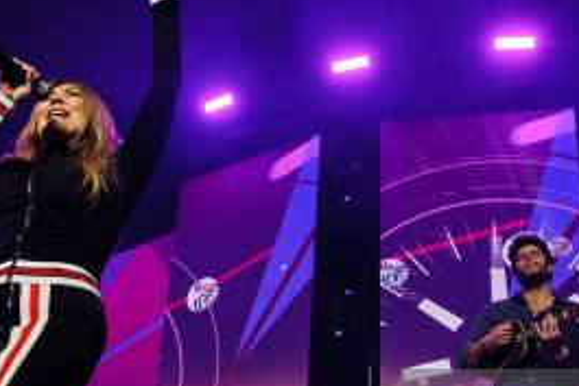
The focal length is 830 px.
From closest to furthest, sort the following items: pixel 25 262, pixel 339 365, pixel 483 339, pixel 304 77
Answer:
pixel 25 262 < pixel 483 339 < pixel 339 365 < pixel 304 77

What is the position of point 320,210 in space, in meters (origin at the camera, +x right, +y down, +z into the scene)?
(0.26, 0.16, 7.28)

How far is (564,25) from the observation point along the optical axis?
744cm

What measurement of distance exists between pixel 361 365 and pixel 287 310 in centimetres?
76

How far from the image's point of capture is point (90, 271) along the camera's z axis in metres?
1.78

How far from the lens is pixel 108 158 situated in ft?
6.34

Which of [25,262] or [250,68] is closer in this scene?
[25,262]

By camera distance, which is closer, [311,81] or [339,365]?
[339,365]

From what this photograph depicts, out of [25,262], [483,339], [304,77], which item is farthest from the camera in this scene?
[304,77]

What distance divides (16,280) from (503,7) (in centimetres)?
635

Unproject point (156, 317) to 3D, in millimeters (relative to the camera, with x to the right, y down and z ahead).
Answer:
(-1220, 1143, 7546)

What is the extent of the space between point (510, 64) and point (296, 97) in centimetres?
198

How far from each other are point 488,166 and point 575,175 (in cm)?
70

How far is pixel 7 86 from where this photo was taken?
6.71 feet

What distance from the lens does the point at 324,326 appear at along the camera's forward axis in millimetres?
6879

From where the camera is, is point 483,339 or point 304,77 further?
point 304,77

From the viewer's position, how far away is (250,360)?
267 inches

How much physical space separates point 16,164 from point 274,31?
18.6 feet

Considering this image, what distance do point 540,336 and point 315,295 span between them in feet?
10.2

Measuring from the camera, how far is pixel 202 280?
740 centimetres

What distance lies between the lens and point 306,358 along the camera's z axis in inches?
260

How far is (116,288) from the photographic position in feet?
26.2

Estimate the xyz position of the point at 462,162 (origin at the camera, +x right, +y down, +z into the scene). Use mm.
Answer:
(1461, -246, 7166)
